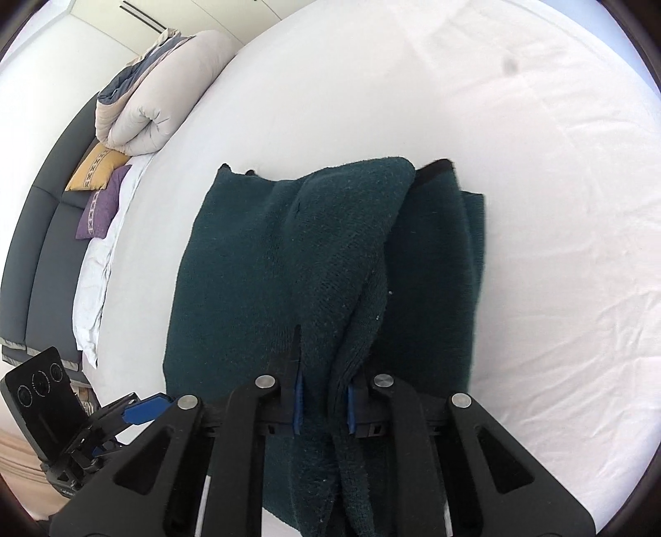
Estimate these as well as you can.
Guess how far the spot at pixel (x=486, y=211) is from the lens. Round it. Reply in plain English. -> Along the camera's viewing axis, the spot at pixel (x=486, y=211) is 18 centimetres out.
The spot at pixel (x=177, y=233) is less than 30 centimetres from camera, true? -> Nope.
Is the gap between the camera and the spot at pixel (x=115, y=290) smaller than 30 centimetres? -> Nope.
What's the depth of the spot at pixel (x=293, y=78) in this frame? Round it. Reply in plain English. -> Judging by eye, the spot at pixel (x=293, y=78) is 44 centimetres from the camera.
